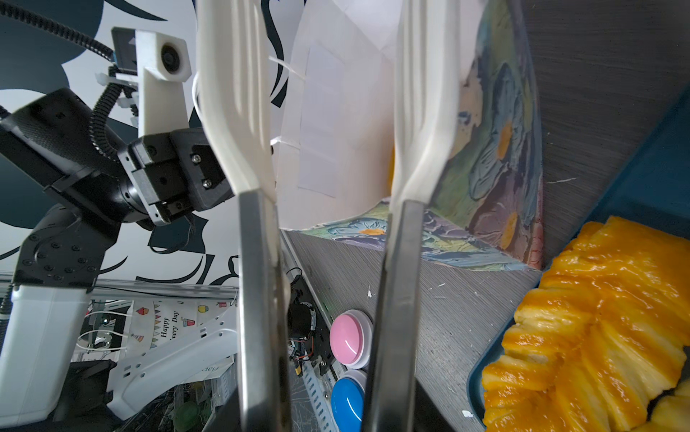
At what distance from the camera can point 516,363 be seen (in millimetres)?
229

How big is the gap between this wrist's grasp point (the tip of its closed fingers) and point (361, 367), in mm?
353

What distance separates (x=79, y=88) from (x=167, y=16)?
0.615 ft

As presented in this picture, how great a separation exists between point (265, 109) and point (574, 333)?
0.300 metres

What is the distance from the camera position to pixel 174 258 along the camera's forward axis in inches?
25.85

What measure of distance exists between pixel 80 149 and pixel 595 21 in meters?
0.536

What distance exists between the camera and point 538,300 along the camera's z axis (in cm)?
23.0

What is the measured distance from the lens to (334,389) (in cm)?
39.5

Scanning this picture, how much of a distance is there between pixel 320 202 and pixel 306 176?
0.024 m

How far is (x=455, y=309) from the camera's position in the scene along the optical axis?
31.6 centimetres

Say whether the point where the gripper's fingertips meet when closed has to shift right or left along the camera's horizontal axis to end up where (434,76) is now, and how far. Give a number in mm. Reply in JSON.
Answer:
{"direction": "right", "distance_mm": 26}

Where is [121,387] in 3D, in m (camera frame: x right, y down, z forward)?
(-0.288, 0.220, 0.335)

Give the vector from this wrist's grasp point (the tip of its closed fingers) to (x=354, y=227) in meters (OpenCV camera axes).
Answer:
(0.018, -0.044, 0.074)

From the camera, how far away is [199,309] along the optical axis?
0.760 m

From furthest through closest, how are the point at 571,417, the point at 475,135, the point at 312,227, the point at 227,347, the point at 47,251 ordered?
the point at 227,347
the point at 47,251
the point at 571,417
the point at 312,227
the point at 475,135

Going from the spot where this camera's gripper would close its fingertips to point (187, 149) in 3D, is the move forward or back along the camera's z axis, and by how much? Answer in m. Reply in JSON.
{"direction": "forward", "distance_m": 0.107}

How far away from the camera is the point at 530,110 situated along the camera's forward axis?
0.511 ft

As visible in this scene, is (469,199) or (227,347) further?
(227,347)

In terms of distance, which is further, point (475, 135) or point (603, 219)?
point (603, 219)

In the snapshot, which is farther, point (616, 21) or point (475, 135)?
point (616, 21)

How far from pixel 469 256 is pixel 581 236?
0.377ft

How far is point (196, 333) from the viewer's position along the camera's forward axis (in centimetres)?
39.2

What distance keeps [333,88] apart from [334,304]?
1.224 ft

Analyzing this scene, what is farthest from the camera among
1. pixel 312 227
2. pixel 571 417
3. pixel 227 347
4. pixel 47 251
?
pixel 227 347

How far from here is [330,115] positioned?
23.0 centimetres

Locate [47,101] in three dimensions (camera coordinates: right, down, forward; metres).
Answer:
(-0.228, -0.089, 0.196)

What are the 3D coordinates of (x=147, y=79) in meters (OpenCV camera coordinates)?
(-0.144, -0.104, 0.193)
